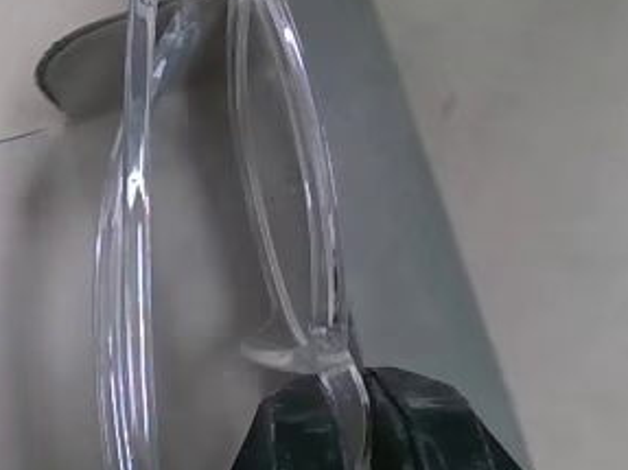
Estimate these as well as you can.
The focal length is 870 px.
Give the depth of the point at 513,217 relative to the camera. [millimetres] Tell me briefly.

The estimated depth of the point at 513,217 from the camera is 144 millimeters.

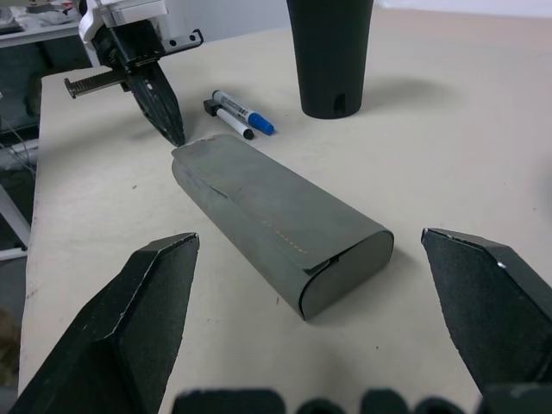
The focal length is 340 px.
Give the depth of the point at 47,321 relative to the camera. [millimetres] Tell me briefly.

The estimated depth of the point at 47,321 from the camera is 155 millimeters.

